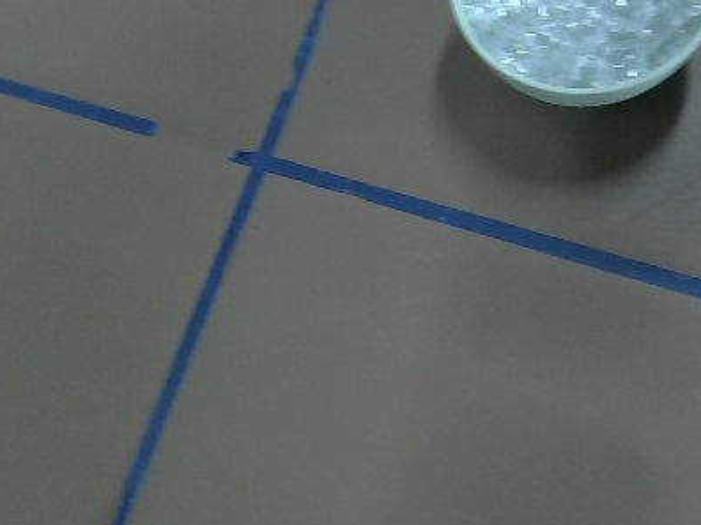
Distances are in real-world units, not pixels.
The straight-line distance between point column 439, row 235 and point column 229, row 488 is 17.6cm.
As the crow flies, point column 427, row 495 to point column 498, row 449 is 4.3cm.
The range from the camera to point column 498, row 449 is 40.5cm.
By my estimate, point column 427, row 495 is 40.9cm from the camera.
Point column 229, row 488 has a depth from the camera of 43.9cm.
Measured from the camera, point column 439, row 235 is 44.2cm away.
